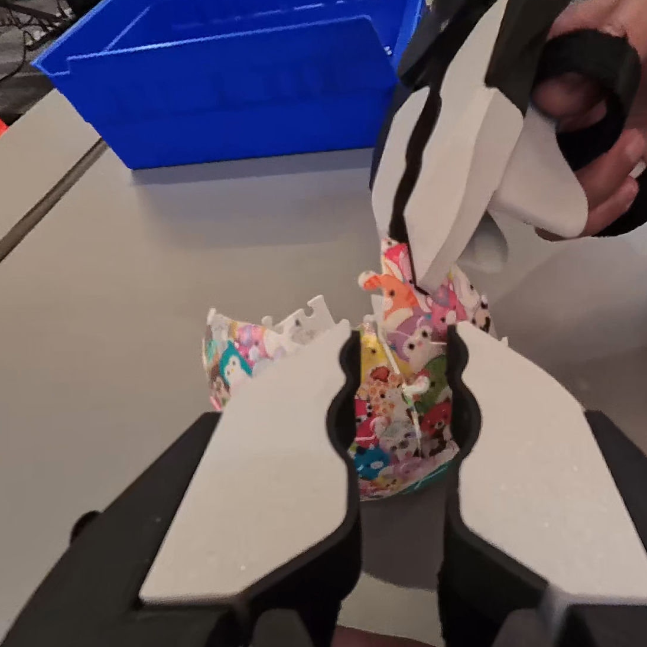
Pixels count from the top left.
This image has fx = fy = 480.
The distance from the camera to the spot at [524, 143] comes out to 14.5 centimeters.
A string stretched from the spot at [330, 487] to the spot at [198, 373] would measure 25.3 centimeters.
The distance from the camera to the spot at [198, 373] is 31.8 centimeters.
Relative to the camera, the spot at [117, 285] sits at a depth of 40.2 centimeters.
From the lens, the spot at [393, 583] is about 19.9 centimeters away.
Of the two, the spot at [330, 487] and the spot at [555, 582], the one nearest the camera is the spot at [555, 582].
